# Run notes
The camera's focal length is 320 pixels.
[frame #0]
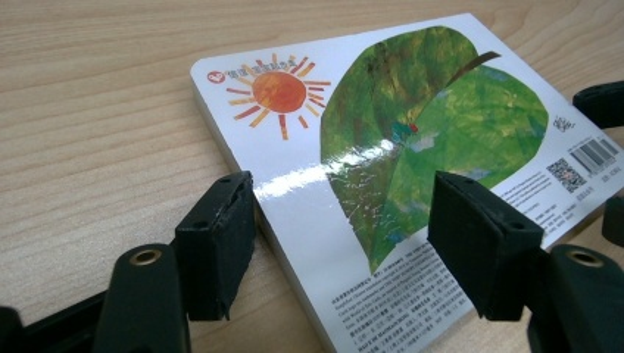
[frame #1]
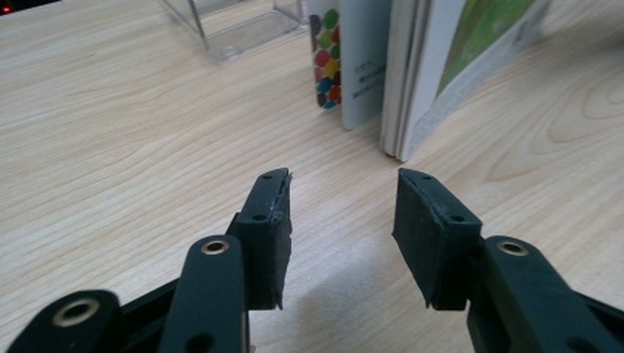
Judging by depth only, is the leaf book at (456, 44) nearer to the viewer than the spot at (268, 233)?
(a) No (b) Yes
(a)
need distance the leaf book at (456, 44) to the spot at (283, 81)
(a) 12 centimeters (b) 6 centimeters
(a)
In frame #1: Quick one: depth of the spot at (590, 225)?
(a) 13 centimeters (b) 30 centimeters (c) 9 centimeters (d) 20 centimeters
(a)
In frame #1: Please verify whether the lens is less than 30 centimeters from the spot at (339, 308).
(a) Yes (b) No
(a)
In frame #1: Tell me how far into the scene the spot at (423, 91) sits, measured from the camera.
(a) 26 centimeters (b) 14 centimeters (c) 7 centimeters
(b)
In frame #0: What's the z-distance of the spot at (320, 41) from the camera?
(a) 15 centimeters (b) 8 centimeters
(a)
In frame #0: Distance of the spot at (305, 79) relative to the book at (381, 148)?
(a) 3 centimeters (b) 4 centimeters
(b)
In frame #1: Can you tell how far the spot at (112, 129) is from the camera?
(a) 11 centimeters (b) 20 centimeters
(b)
